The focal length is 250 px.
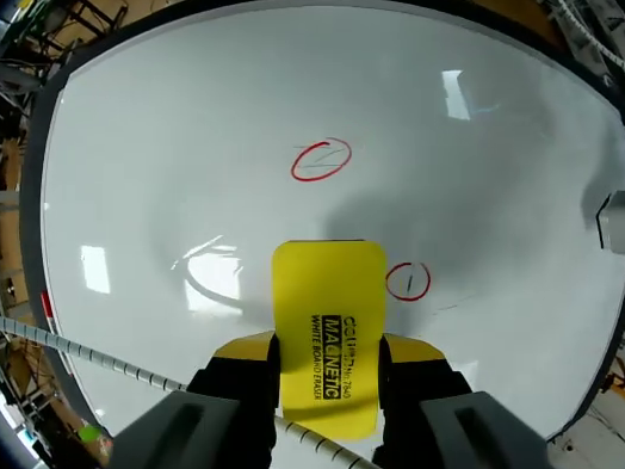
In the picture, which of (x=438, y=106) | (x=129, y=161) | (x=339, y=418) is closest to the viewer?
(x=339, y=418)

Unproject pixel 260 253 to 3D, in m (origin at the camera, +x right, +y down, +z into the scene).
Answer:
(-0.036, 0.013, 0.170)

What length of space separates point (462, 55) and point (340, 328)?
0.227m

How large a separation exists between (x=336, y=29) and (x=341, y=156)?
112mm

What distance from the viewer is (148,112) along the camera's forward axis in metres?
0.167

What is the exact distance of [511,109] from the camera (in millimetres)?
145

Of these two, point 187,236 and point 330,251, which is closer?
point 330,251

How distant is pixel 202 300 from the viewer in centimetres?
17.7

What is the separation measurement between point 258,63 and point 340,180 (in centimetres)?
11.3

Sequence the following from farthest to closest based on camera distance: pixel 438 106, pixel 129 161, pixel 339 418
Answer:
pixel 129 161
pixel 438 106
pixel 339 418

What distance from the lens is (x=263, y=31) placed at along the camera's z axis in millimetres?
155

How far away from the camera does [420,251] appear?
0.534 ft

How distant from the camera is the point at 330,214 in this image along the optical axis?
0.540 feet

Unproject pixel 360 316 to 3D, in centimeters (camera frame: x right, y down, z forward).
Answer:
(1.9, 3.3, 9.5)

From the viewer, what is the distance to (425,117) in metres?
0.154

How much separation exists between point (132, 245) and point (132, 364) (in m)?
0.135

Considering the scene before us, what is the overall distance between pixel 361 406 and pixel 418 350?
0.039 meters

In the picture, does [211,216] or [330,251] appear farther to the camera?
[211,216]

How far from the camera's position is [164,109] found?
0.166 meters

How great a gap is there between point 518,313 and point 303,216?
0.677 ft

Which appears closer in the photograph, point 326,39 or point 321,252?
point 321,252

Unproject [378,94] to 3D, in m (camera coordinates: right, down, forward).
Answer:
(0.046, -0.099, 0.155)

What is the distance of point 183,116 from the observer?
0.544ft
